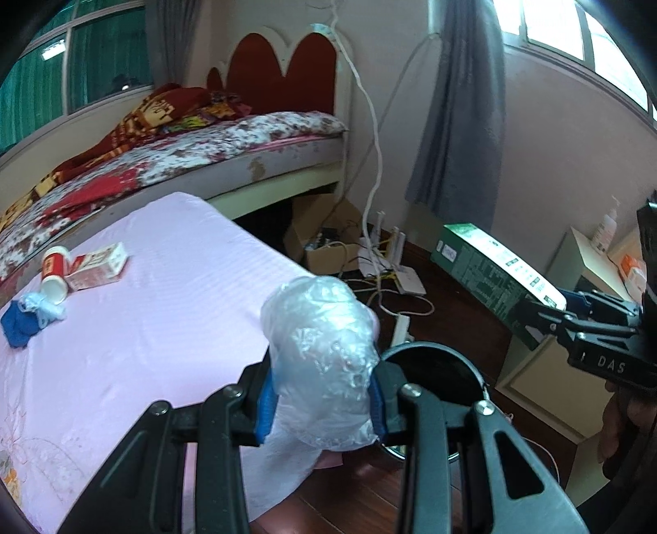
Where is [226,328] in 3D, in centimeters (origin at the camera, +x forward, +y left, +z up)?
(22.4, 9.0, -4.6)

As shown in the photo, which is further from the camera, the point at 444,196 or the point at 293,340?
the point at 444,196

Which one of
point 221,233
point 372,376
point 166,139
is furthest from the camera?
point 166,139

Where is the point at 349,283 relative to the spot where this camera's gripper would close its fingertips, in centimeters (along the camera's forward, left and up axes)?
(79.5, -10.3, 2.3)

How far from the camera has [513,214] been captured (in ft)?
2.12

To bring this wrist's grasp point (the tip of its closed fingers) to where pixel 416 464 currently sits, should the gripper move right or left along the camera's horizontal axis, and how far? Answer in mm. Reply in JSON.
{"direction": "right", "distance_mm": 24}

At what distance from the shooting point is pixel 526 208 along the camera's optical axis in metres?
0.60

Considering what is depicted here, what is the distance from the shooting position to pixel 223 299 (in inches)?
9.95

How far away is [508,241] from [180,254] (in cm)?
94.9

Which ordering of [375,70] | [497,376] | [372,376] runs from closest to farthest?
[372,376]
[497,376]
[375,70]

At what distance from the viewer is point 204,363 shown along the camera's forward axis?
0.638ft

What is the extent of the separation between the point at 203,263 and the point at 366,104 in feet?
3.01

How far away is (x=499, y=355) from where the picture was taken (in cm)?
68.0

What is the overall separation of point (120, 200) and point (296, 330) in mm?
627

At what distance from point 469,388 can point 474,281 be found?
0.35 m

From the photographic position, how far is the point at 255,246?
1.070ft

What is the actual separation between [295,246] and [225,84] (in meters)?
1.35

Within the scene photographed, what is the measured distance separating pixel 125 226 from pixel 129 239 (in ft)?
0.25

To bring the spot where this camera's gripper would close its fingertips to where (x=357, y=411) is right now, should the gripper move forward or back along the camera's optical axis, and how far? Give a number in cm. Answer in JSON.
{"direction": "back", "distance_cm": 3.6}

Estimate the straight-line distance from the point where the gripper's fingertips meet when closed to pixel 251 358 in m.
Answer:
0.10

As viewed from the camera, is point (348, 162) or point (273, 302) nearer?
point (273, 302)

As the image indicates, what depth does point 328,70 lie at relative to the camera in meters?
0.78

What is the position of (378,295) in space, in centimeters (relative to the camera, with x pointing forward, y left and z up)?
(87.6, -20.3, -5.4)

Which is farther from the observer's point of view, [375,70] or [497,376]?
[375,70]

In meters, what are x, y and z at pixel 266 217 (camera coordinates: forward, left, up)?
(1.087, 0.248, 0.278)

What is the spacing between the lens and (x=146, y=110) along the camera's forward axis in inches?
37.25

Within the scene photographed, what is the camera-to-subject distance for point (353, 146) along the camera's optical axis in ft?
3.15
